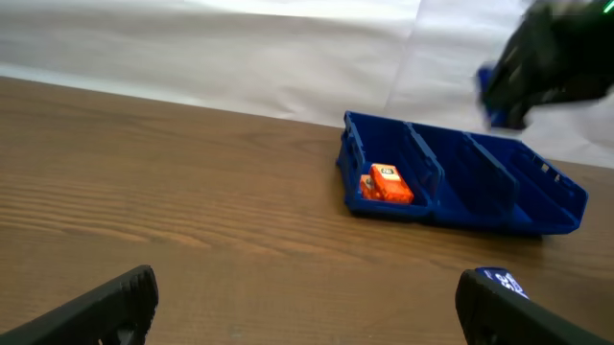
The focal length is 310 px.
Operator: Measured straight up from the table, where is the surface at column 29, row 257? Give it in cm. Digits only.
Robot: 0.0
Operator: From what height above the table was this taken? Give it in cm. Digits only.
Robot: 24.5
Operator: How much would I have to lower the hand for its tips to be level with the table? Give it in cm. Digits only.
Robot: 16.4
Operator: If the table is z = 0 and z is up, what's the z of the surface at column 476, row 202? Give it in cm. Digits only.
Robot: 2.3
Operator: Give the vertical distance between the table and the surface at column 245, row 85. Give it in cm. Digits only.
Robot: 5.7
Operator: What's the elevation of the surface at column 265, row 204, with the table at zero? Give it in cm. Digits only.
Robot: 0.0
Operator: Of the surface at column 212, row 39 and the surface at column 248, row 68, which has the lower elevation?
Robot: surface at column 248, row 68
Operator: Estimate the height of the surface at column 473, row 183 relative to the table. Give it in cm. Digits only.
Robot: 4.0
